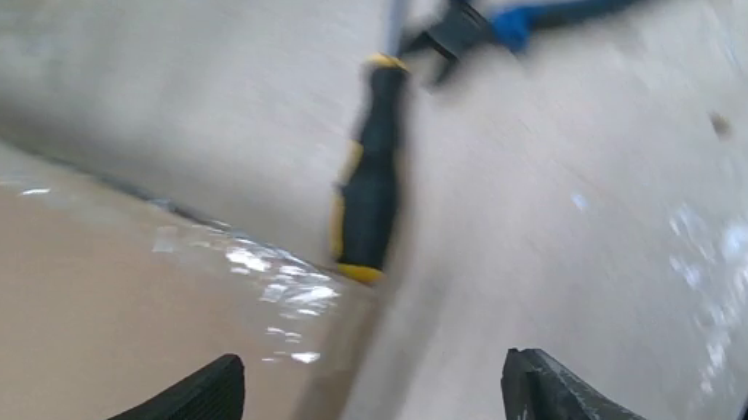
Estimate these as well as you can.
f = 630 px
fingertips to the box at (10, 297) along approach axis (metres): 0.069
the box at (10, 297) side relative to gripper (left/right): left
